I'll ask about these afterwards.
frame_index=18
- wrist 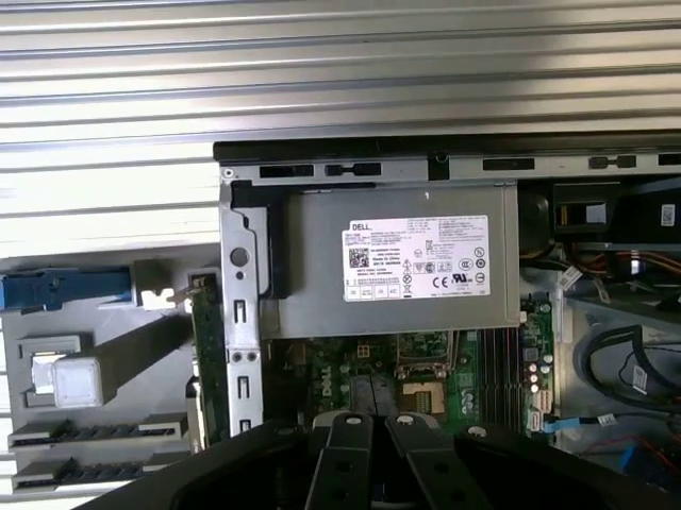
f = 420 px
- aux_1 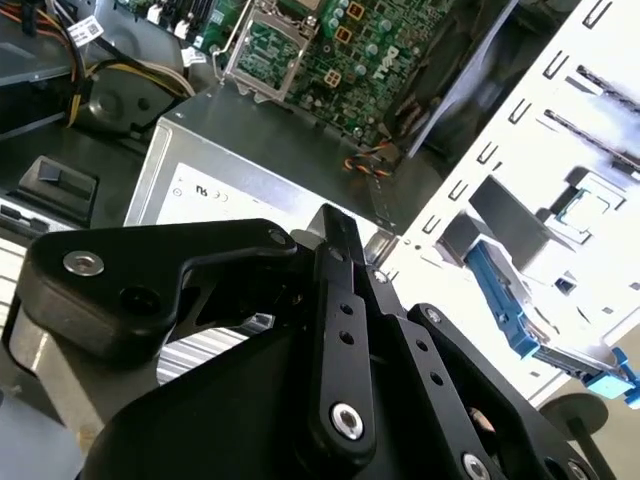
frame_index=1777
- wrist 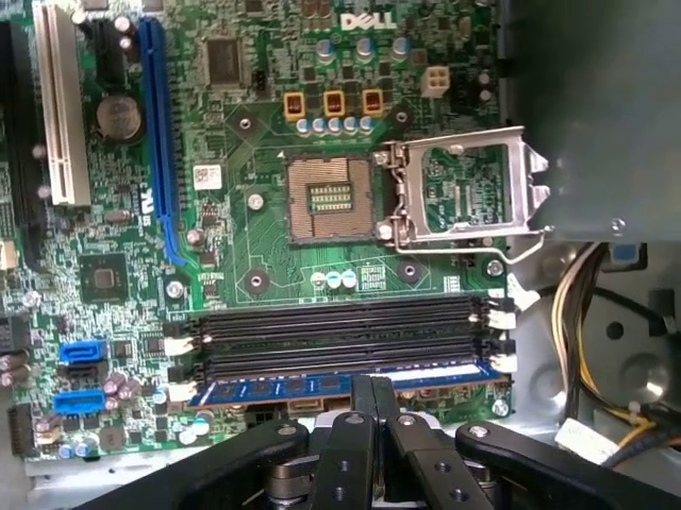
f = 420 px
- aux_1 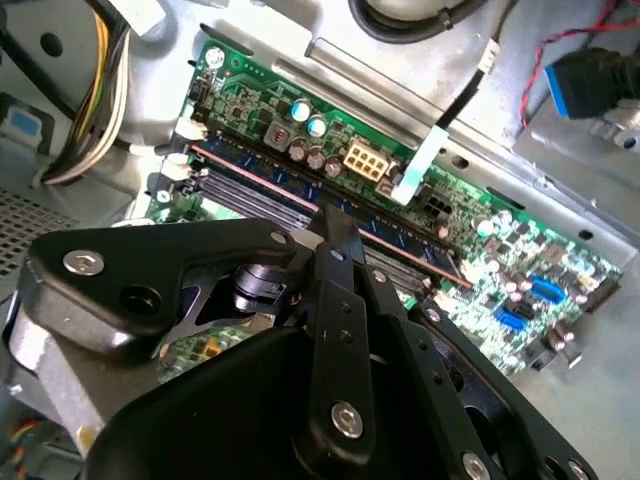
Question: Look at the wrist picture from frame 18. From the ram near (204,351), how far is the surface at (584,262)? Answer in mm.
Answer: 308

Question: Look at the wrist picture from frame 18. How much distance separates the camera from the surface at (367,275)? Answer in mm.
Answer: 222

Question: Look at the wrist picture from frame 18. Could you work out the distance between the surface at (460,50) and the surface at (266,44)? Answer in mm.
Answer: 172

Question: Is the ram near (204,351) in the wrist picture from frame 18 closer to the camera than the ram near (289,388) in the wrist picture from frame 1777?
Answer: No

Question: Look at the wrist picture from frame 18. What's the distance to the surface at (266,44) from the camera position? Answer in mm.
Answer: 369

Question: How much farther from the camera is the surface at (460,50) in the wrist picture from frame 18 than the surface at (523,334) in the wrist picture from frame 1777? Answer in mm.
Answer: 148

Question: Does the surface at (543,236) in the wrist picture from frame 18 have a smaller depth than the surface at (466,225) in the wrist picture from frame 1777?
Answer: No

